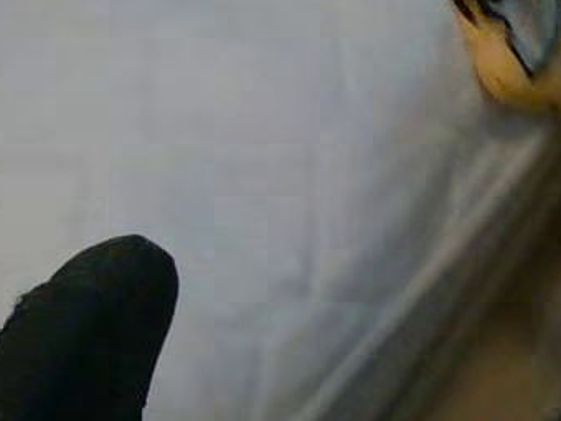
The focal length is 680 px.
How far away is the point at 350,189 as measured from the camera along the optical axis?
14.76 inches

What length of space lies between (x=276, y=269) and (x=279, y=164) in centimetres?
5.8

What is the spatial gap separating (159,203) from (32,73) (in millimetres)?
122

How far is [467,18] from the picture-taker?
1.385ft

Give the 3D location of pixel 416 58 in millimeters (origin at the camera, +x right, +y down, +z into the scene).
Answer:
(84, -93, 407)

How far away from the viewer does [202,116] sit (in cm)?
37.5

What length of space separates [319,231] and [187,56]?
5.22 inches

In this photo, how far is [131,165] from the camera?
0.357 m

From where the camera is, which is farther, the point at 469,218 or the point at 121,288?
the point at 469,218

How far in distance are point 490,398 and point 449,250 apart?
1.672ft

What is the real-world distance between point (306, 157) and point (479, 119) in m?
0.130

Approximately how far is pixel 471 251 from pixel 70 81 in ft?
0.971

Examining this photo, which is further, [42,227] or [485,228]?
[485,228]

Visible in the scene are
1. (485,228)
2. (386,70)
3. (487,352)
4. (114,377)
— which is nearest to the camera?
(114,377)

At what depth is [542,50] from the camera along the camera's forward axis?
43.5 cm

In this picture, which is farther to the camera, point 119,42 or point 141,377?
point 119,42

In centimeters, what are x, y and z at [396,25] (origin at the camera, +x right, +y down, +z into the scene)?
(7.3, -11.5, 41.4)

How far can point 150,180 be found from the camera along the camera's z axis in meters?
0.353

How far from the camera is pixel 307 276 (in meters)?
0.358

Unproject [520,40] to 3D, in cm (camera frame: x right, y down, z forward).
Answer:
(15.7, -11.0, 42.6)

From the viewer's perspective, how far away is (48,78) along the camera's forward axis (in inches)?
15.54

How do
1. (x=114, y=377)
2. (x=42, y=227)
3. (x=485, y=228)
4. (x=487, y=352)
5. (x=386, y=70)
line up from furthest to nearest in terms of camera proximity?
(x=487, y=352) → (x=485, y=228) → (x=386, y=70) → (x=42, y=227) → (x=114, y=377)

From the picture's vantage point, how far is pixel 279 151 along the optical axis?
368 millimetres
